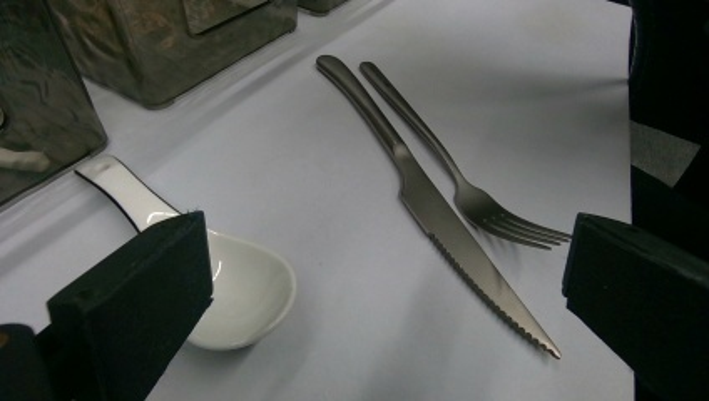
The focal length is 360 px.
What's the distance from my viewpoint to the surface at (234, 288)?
15cm

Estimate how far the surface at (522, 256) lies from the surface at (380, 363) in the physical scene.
9cm

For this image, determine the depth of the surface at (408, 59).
29cm

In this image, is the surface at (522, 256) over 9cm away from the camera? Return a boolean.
true

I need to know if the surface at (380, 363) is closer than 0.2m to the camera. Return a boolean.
true

